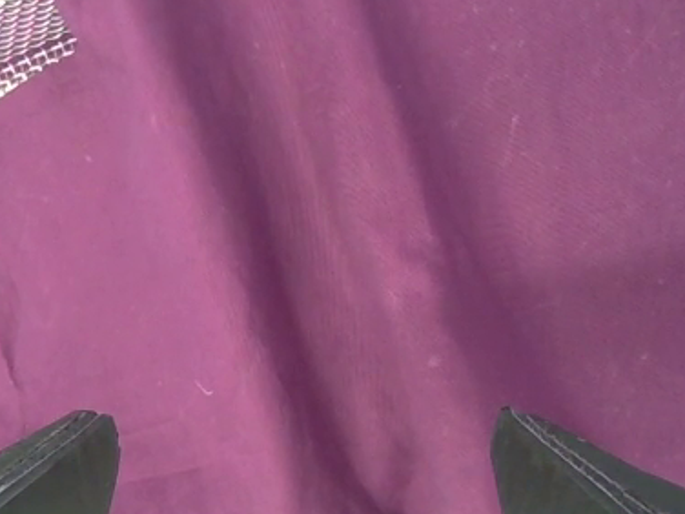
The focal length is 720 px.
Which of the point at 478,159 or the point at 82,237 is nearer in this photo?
the point at 478,159

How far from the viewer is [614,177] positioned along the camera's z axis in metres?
0.30

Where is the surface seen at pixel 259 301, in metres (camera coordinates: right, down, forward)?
(-0.033, 0.018, 0.281)

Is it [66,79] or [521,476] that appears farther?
[66,79]

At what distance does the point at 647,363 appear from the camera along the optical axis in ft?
0.99

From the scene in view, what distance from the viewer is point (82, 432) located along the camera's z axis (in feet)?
0.41

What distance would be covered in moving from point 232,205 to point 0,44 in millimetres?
150

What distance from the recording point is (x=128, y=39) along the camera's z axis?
0.27 m

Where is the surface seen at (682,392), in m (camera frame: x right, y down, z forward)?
(0.140, 0.056, 0.299)

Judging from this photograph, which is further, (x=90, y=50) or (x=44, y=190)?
(x=44, y=190)

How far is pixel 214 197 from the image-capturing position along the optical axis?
0.27m

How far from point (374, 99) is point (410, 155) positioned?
26 millimetres

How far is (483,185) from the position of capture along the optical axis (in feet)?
1.01

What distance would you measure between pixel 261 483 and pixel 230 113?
0.483ft

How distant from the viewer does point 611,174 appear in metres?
0.30

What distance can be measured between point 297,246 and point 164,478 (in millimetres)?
116

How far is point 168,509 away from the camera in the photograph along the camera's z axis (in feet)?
0.97
